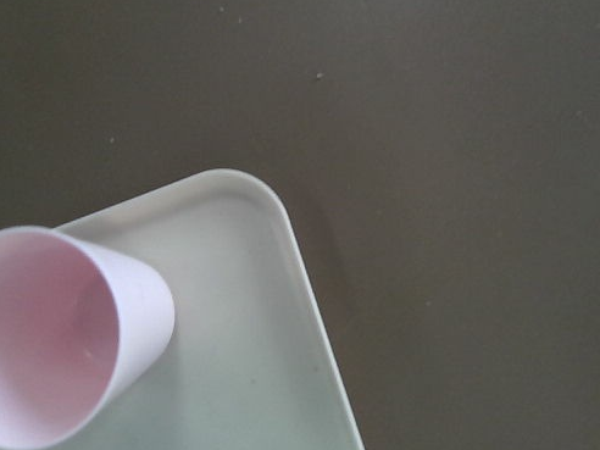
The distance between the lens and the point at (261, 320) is 27.3 centimetres.
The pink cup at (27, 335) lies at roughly 25.0 centimetres from the camera.
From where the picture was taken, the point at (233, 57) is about 28.6 centimetres away.
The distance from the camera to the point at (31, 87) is 30.0 centimetres.
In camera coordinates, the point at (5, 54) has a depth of 30.3 centimetres.
